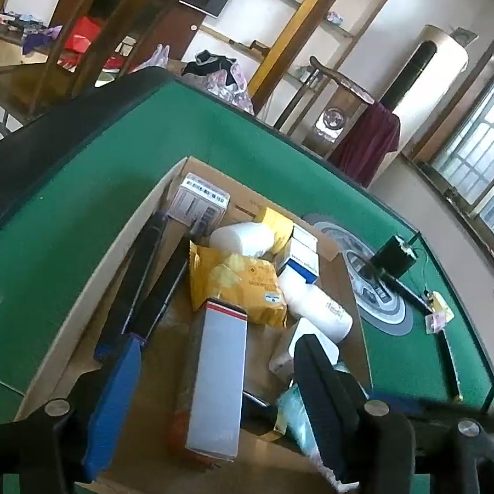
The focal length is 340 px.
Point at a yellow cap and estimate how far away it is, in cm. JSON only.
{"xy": [280, 226], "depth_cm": 30.4}
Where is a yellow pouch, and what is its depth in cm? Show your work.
Location: (234, 278)
Endpoints: (189, 276), (282, 295)
Size in the image = √((282 − 189)² + (295 − 276)²) = 95 px
Actual size ≈ 7.0 cm
Distance from the camera = focal length × actual size / size in the image = 340 × 7.0 / 95 = 25.1 cm
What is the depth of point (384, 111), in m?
1.23
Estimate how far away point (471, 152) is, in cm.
167.7
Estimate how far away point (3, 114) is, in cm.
91.0
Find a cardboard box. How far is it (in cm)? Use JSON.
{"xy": [271, 491], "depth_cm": 16.2}
